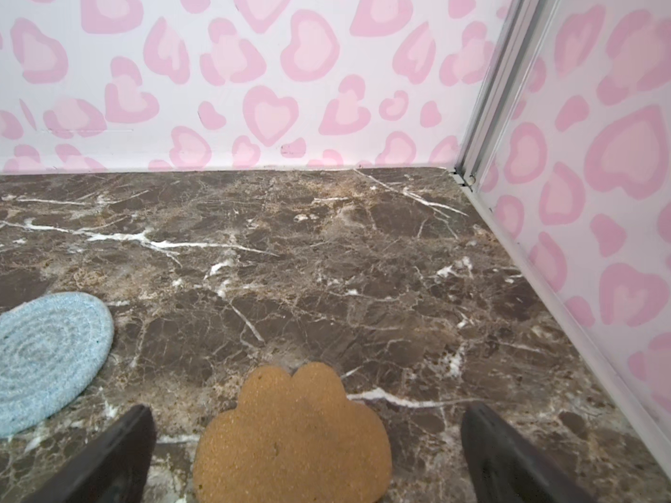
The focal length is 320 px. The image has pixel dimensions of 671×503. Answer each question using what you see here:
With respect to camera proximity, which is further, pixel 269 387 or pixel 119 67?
pixel 119 67

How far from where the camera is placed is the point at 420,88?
0.426m

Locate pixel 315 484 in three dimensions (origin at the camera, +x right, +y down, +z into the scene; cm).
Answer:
(-1.2, 12.5, 18.8)

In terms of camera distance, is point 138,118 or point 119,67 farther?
point 138,118

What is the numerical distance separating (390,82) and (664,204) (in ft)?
0.948

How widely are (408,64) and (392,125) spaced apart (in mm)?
74

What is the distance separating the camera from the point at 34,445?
0.185m

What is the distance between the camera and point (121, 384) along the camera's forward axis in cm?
21.5

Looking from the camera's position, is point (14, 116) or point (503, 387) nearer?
point (503, 387)

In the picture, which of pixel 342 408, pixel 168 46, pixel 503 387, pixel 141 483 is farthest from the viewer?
pixel 168 46

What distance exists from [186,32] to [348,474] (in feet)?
1.392

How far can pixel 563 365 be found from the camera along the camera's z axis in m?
0.265

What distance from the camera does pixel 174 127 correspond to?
15.95 inches

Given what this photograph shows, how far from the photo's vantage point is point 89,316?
241mm

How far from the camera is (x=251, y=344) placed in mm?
247

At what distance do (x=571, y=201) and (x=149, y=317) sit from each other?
430mm

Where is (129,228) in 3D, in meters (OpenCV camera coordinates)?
(-0.221, -0.023, 0.322)

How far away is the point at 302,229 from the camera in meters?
0.346

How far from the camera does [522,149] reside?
1.392 ft

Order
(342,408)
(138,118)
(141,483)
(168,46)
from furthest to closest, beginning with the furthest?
(138,118)
(168,46)
(342,408)
(141,483)

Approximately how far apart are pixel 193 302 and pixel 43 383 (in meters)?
0.108

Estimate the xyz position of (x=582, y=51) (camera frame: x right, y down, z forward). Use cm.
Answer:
(24.6, -18.9, 34.0)

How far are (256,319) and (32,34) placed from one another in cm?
39.2
